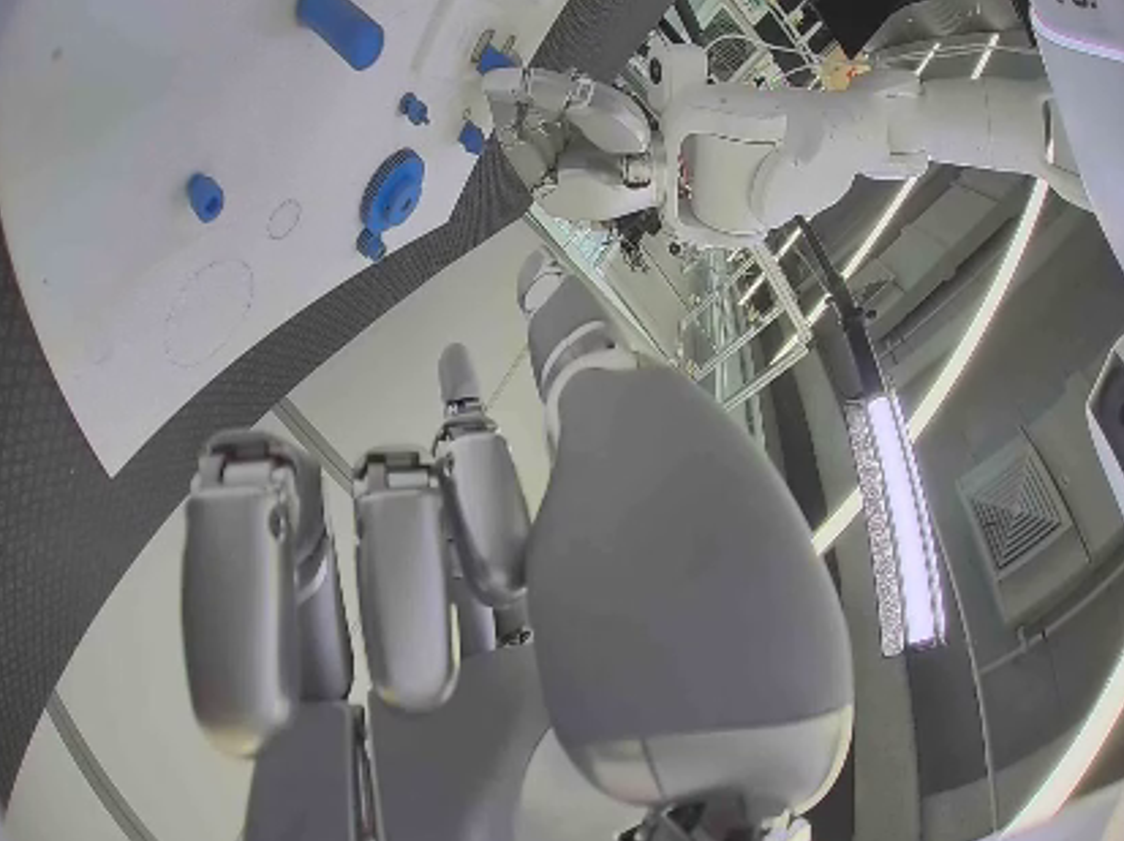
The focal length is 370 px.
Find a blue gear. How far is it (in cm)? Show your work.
Location: (390, 200)
Endpoints: (357, 247), (417, 156)
Span in the image = √((417 - 357)² + (247 - 156)²) = 109 px
True span ≈ 7.9 cm
Depth = focal length · true span / span in the image = 370 · 7.9 / 109 = 26.8 cm
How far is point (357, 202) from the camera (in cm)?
23.9
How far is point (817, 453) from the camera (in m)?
2.482
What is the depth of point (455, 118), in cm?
27.4
